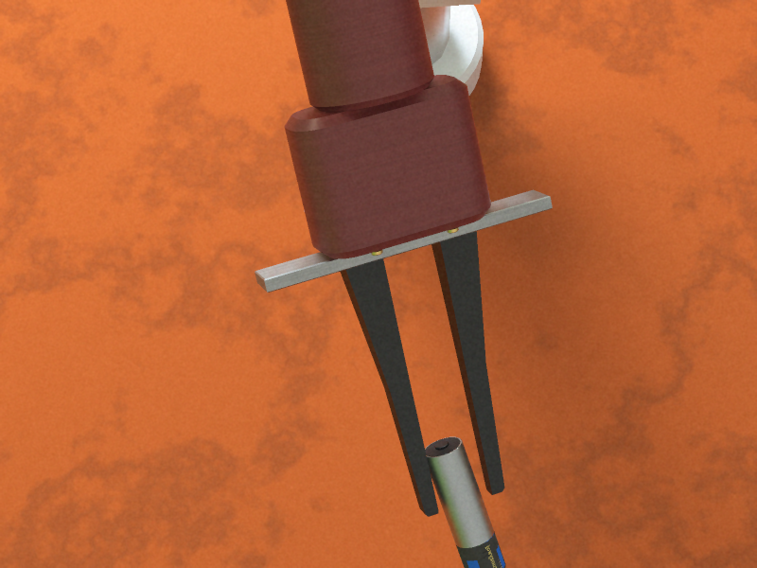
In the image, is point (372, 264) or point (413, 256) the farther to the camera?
point (413, 256)

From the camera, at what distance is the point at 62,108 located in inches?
42.82

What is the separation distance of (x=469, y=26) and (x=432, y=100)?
1.458 feet

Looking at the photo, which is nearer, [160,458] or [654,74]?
[160,458]

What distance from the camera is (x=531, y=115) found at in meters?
1.080

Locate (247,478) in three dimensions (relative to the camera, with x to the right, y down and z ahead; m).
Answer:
(-0.082, 0.121, 0.979)

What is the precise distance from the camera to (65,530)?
0.967m

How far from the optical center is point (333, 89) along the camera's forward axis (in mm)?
628

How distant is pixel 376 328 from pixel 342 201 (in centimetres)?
6.2

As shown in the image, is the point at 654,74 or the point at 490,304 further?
the point at 654,74

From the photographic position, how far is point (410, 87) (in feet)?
2.063

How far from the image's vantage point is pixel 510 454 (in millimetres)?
983

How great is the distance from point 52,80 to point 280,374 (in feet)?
0.899

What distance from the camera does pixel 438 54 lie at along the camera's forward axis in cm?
105.3

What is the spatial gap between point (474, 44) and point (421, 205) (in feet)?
1.441

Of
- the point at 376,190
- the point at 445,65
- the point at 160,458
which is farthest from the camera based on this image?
the point at 445,65

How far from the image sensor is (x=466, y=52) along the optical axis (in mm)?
1060

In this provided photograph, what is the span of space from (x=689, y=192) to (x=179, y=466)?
383mm

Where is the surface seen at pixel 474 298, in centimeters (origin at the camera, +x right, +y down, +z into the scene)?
(4.1, 0.6, 67.7)

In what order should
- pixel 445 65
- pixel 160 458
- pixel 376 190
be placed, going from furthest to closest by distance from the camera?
pixel 445 65 → pixel 160 458 → pixel 376 190

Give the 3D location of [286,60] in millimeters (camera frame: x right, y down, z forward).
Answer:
(-65, -157, 1101)

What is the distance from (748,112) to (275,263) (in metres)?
0.341

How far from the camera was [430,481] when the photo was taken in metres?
0.690
